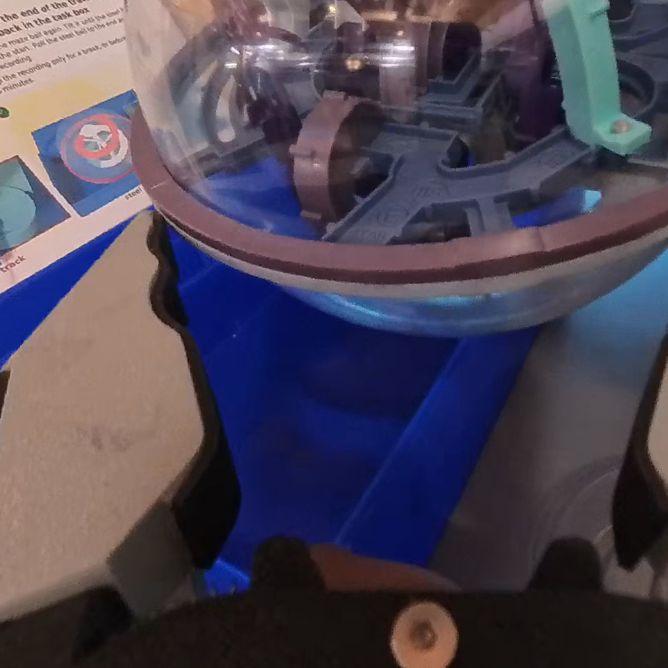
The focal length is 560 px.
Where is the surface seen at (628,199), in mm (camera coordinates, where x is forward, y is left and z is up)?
(79, -47, 21)

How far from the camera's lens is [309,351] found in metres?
0.36

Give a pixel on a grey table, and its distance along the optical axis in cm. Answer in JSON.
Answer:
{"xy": [557, 412], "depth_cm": 28.2}

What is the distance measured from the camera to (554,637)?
0.05 metres

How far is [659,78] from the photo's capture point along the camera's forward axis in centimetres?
7.9

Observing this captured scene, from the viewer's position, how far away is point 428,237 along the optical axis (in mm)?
86

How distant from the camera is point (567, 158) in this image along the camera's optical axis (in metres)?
0.08

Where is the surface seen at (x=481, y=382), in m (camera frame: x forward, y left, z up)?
(0.233, -0.064, -0.018)

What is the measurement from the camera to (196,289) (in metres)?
0.36

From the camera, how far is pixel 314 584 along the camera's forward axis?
63mm

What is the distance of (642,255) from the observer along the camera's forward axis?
0.09m
